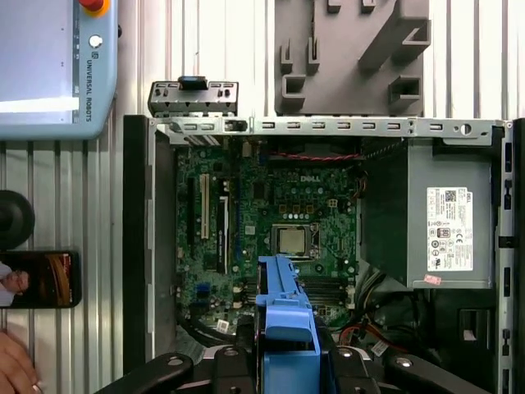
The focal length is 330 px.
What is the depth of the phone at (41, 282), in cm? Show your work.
Real span ≈ 7.9 cm
Opposite edges: (41, 251), (41, 308)
Span in the image = 308 − 251 = 57 px
Distance = focal length × real span / span in the image = 330 × 7.9 / 57 = 45.7 cm
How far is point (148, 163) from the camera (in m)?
0.289
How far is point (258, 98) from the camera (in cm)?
45.5
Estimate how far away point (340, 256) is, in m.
0.438
